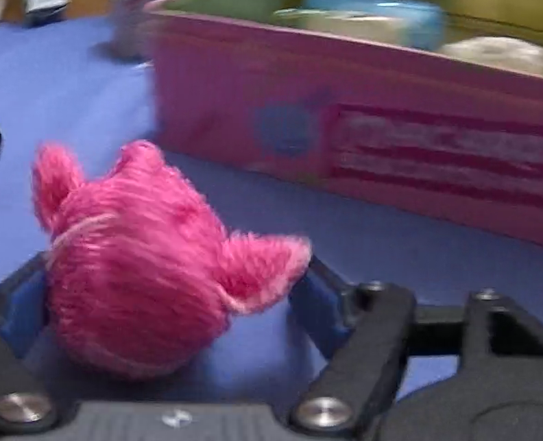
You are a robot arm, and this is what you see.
[request] camera to the surface at (107, 260) longer than camera to the surface at (23, 119)? Answer yes or no.
[reply] No
[request] camera to the surface at (415, 219) longer than camera to the surface at (384, 340)? Answer yes or no.
[reply] Yes
[request] camera to the surface at (437, 1) longer than camera to the surface at (288, 75)? Answer yes or no.
[reply] Yes
[request] From where this photo was taken, how far away is the surface at (214, 112)? Roughly is fine. Spell it out.
[reply] Twenty-two centimetres
[request] How far is the surface at (384, 340) from the surface at (23, 119)? Roughly is fine. Spell it out.
[reply] Twenty-six centimetres
[request] Compute the norm of the vector from the surface at (415, 219) to the surface at (107, 260). Roughly is fine. Spell it out.
[reply] Thirteen centimetres
